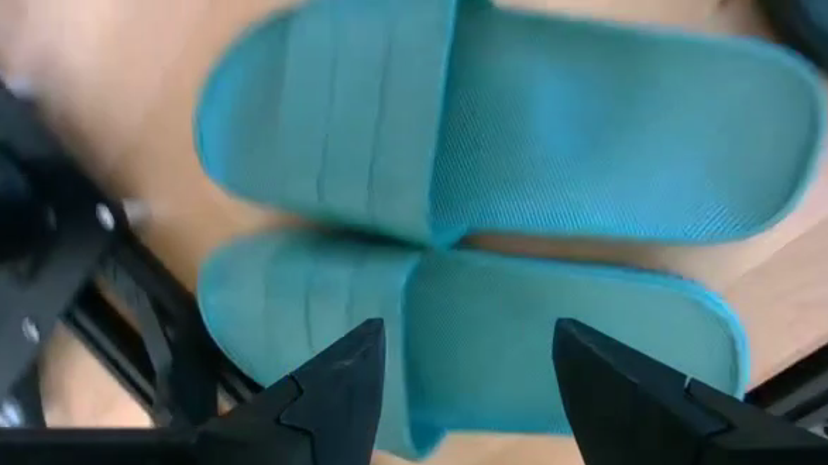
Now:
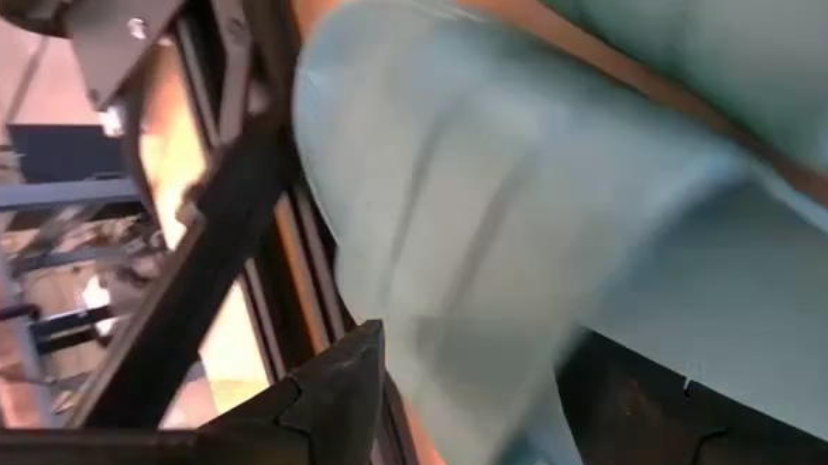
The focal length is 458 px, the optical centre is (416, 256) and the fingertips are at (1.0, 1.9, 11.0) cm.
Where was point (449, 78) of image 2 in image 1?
[296, 272]
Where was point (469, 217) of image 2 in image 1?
[341, 321]
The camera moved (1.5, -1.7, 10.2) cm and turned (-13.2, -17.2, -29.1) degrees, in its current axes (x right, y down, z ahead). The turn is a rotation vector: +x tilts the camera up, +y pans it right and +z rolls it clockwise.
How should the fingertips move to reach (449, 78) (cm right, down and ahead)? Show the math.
In image 1: (296, 272)
Lens distortion: too large to triangulate
Estimated depth ≈ 10.9 cm
Right of the camera = (x − centre x) × depth / focal length = (449 − 416) × 10.9 / 458 = 0.8 cm
Down from the camera = (y − centre y) × depth / focal length = (78 − 256) × 10.9 / 458 = -4.2 cm
From the fingertips = (right, down, depth) − fingertips = (0.8, -4.2, 10.9) − (1.0, 1.9, 11.0) = (-0.2, -6.1, -0.1) cm
Would the fingertips close on that exact spot? no
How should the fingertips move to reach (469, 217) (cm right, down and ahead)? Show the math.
In image 1: (341, 321)
Lens distortion: small, but the parallax is too slight for a reliable depth
Estimated depth ≈ 10.1 cm
Right of the camera = (x − centre x) × depth / focal length = (469 − 416) × 10.1 / 458 = 1.2 cm
Down from the camera = (y − centre y) × depth / focal length = (217 − 256) × 10.1 / 458 = -0.9 cm
From the fingertips = (right, down, depth) − fingertips = (1.2, -0.9, 10.1) − (1.0, 1.9, 11.0) = (0.2, -2.8, -0.9) cm
Would the fingertips close on that exact spot? no
